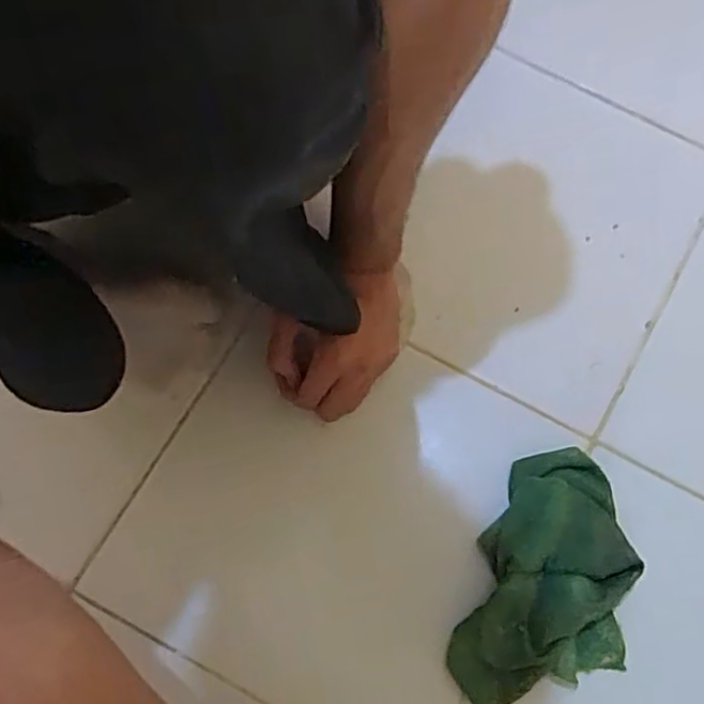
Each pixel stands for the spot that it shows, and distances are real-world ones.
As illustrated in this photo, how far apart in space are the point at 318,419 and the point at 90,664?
0.273 meters

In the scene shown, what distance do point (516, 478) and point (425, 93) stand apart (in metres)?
0.284

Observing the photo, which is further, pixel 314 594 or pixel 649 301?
pixel 649 301

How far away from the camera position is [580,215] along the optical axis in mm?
613

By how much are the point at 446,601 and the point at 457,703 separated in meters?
0.073

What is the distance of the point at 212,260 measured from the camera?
0.584m

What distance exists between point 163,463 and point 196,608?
117 millimetres

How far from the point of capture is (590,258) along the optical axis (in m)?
0.598

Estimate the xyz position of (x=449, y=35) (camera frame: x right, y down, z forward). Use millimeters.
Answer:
(45, -139, 333)

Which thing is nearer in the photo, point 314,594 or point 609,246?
point 314,594

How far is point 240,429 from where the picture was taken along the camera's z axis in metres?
0.568

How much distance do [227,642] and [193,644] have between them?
25mm

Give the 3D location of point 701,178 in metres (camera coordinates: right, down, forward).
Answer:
(0.309, -0.153, 0.614)

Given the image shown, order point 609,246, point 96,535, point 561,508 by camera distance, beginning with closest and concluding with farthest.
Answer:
point 561,508 < point 96,535 < point 609,246

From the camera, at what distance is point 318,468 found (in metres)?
0.555

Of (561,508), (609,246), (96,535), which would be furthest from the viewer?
(609,246)

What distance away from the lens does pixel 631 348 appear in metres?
0.565

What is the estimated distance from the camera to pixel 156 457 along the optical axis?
0.566 meters

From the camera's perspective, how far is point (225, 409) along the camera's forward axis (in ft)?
1.880

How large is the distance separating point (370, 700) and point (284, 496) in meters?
0.168

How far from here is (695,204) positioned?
0.604m

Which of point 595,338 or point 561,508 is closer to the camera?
point 561,508

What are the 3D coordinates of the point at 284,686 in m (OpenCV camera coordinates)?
(-0.051, 0.246, 0.494)
